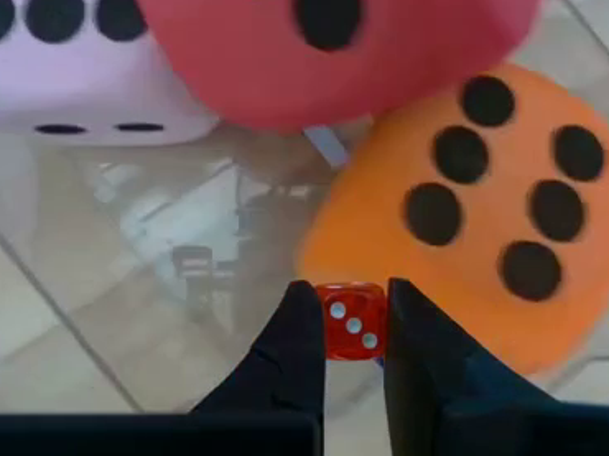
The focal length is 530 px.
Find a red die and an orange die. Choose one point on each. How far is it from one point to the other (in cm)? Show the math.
Red die: pixel (323, 13), depth ≈ 11.4 cm
Orange die: pixel (481, 208), depth ≈ 15.3 cm
Difference across the image ≈ 6.3 cm
Depth difference = 15.3 - 11.4 = 3.9 cm
Total distance = √(difference across the image² + depth difference²) = √(6.3² + 3.9²) = 7.4 cm
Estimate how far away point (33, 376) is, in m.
0.247
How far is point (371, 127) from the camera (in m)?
0.166
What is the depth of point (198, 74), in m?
0.142
